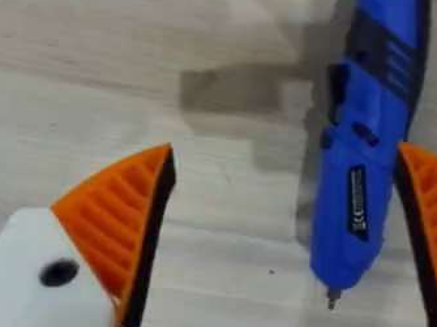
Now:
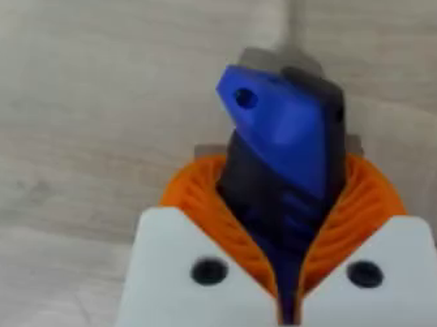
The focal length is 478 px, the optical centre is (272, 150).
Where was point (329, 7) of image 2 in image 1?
out of view
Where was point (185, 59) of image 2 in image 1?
out of view
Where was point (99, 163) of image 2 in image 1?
[248, 56]
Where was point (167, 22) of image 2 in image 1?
out of view
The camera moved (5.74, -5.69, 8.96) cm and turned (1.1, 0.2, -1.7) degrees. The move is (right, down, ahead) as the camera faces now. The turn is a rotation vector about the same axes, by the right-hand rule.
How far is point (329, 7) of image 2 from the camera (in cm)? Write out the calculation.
In image 1: out of view, so can't triangulate
Estimated depth: about 17.5 cm
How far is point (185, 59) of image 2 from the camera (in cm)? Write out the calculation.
In image 1: out of view, so can't triangulate
Estimated depth: about 18.2 cm
